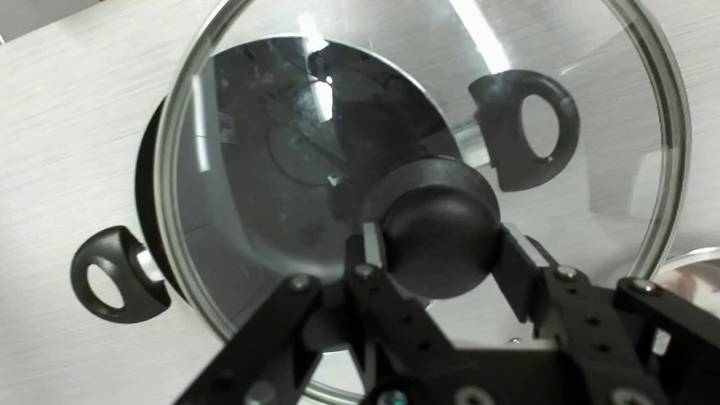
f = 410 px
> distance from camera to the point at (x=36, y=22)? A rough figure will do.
370 millimeters
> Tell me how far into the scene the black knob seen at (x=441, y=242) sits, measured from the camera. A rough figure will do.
150 millimeters
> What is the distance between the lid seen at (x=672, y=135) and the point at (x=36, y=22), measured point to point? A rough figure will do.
487 millimeters
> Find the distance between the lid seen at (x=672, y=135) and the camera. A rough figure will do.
188 millimeters
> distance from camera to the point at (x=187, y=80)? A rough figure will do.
186 millimeters
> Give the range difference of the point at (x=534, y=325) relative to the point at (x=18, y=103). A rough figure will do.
-263 millimeters
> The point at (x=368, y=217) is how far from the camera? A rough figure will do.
165 millimeters
